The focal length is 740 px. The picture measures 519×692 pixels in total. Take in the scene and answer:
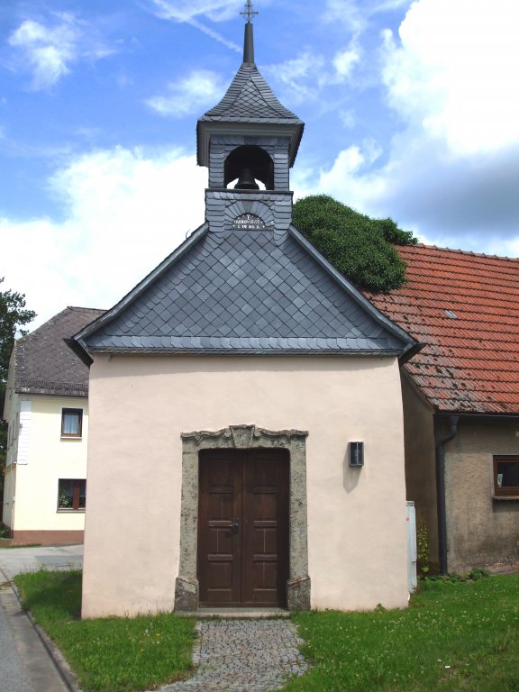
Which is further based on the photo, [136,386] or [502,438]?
[502,438]

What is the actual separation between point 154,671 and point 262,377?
4641 mm

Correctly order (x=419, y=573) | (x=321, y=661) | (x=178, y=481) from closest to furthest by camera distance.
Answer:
1. (x=321, y=661)
2. (x=178, y=481)
3. (x=419, y=573)

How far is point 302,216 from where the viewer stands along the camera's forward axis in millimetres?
17578

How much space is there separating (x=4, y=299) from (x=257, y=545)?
37.4 m

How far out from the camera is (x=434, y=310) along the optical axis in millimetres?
16266

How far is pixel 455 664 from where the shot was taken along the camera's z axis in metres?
6.80

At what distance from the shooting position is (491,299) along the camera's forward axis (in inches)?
690

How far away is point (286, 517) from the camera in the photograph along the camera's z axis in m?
10.7

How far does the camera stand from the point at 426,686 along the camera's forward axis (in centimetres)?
633

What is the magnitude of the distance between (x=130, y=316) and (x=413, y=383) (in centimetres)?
559

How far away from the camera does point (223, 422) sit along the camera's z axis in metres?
10.8

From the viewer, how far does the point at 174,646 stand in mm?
8219

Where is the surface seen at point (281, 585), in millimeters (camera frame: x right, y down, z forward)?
(313, 3397, 10570)

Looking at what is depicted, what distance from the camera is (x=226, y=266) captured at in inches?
456

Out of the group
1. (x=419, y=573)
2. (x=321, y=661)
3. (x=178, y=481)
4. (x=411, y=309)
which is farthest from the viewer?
(x=411, y=309)

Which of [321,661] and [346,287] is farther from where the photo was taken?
[346,287]

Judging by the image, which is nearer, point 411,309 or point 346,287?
point 346,287

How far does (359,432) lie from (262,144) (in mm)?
5025

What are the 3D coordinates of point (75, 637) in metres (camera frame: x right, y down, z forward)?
(-2.18, 3.45, 8.81)

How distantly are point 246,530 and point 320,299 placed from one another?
361cm

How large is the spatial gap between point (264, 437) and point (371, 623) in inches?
114

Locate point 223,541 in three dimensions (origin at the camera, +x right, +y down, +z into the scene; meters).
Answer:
(-0.51, 2.79, 10.65)
